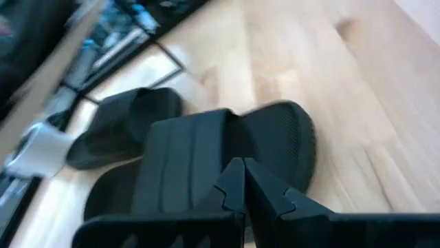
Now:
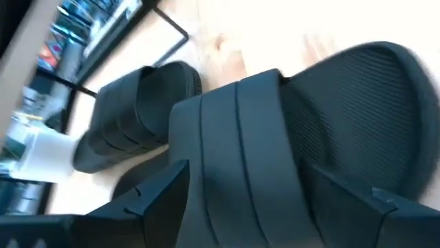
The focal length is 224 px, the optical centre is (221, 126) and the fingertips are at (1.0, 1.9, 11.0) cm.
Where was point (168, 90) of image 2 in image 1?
[155, 110]
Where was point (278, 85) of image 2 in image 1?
[223, 122]
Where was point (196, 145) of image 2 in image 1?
[161, 157]
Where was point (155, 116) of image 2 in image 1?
[141, 129]
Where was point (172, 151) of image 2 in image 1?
[144, 160]
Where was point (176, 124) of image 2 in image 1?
[151, 139]
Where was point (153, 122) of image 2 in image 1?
[139, 133]
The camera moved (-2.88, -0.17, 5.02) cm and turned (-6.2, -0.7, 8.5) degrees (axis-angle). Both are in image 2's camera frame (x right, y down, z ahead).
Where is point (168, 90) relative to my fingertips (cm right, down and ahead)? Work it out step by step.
Same point in image 1: (155, 110)
Lens distortion: small
With the camera's turn undone = (155, 110) rotated by (6.2, 0.7, -8.5) degrees = (154, 95)
Parallax in x = 154 - 168 = -14 px
Pixels from centre = 154 - 221 = -67 px
Depth = (focal length * move right - pixels from centre * move ahead) / parallax = (224 * (-2.88) - (-67) * 5.02) / (-14) = (-645.12 - (-336.34)) / (-14) = -308.78 / (-14) = 22.1 cm
Right of the camera = (x - centre x) * depth / focal length = (168 - 221) * 22.1 / 224 = -5.2 cm
Down from the camera = (y - centre y) * depth / focal length = (90 - 126) * 22.1 / 224 = -3.6 cm
Offset = (right, down, depth) - fingertips = (-5.2, -3.6, 22.1) - (1.0, 1.9, 11.0) = (-6.2, -5.5, 11.1) cm
Would the fingertips close on that exact spot? no
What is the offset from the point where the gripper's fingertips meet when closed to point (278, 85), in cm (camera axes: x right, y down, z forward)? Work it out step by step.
Same point in image 1: (223, 122)
Lens distortion: small
With the camera's turn undone = (223, 122) rotated by (6.2, 0.7, -8.5) degrees = (223, 97)
Parallax in x = 223 - 278 = -55 px
Pixels from centre = 223 - 221 = 2 px
Depth = (focal length * move right - pixels from centre * move ahead) / parallax = (224 * (-2.88) - 2 * 5.02) / (-55) = (-645.12 - 10.04) / (-55) = -655.16 / (-55) = 11.9 cm
Right of the camera = (x - centre x) * depth / focal length = (278 - 221) * 11.9 / 224 = 3.0 cm
Down from the camera = (y - centre y) * depth / focal length = (85 - 126) * 11.9 / 224 = -2.2 cm
Offset = (right, down, depth) - fingertips = (3.0, -2.2, 11.9) - (1.0, 1.9, 11.0) = (2.0, -4.1, 0.9) cm
Would the fingertips close on that exact spot? no
